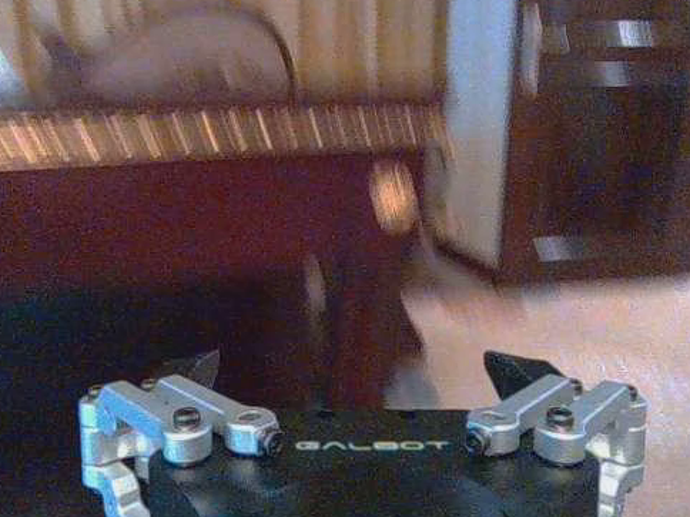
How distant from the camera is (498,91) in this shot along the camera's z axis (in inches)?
80.28

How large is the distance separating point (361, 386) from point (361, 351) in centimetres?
4.6

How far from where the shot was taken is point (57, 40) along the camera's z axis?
1734mm

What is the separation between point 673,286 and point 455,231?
0.864 m

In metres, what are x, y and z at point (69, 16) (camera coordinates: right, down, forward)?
(-1.098, -0.966, 2.130)

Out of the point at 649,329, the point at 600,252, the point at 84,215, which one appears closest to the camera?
the point at 84,215

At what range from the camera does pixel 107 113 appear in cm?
40.3

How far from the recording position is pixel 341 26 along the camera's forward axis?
2559 mm

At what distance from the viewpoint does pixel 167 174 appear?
0.432 m

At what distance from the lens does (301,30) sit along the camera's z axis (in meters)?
2.503

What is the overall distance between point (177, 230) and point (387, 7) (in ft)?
8.129

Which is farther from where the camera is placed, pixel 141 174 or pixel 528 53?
pixel 528 53

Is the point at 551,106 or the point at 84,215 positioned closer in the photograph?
the point at 84,215

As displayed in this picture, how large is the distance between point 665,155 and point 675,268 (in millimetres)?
466

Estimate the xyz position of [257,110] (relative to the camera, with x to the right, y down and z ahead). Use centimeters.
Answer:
(-7.0, -11.9, 43.9)

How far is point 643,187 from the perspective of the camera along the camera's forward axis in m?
2.106

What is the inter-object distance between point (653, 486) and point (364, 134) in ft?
3.564

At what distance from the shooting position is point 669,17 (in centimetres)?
190.8

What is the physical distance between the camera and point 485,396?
1.472 m

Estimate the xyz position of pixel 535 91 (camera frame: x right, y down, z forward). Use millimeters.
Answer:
(661, -581, 1931)

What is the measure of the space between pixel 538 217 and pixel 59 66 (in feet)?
5.748

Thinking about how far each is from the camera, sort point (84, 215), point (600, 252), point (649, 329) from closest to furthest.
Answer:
1. point (84, 215)
2. point (649, 329)
3. point (600, 252)

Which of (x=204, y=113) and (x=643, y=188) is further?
(x=643, y=188)
